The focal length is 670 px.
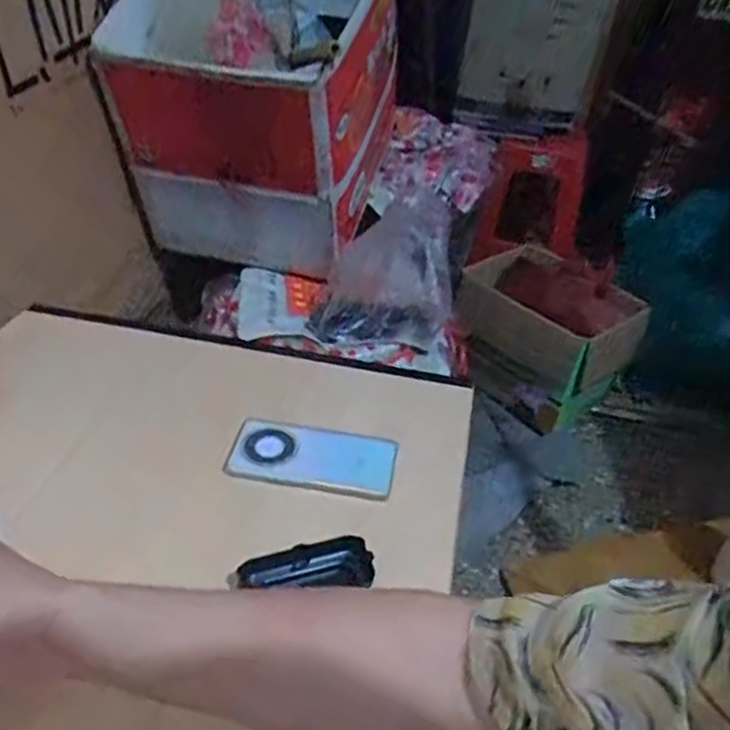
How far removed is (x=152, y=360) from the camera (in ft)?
2.959

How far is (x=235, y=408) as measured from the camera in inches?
34.80

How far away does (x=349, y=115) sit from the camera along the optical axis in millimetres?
1039

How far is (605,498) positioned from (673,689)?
4.834ft

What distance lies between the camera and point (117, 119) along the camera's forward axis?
1107 millimetres

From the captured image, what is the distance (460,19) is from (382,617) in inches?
75.27

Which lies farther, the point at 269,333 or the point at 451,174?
the point at 451,174

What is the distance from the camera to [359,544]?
584mm

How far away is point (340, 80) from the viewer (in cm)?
96.2

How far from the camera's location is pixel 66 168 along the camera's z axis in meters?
1.007

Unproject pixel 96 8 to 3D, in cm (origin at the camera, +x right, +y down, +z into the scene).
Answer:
(-41.2, -54.8, 102.6)

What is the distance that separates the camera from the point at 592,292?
171.4cm

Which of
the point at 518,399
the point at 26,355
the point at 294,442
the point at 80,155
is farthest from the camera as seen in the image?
the point at 518,399

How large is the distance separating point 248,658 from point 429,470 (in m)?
0.523

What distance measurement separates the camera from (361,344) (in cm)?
112.7

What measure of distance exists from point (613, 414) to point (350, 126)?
1189 mm

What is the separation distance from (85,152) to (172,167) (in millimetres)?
148

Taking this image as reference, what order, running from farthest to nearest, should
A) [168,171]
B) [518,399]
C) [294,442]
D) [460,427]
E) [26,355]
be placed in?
1. [518,399]
2. [168,171]
3. [26,355]
4. [460,427]
5. [294,442]

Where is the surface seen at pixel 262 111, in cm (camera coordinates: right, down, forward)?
(-15.3, -37.9, 100.0)

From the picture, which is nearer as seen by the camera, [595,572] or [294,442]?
[294,442]

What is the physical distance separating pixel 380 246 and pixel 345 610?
2.794ft

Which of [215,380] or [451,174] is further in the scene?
[451,174]

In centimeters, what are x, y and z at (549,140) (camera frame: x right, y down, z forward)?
(65.9, -80.1, 238.7)
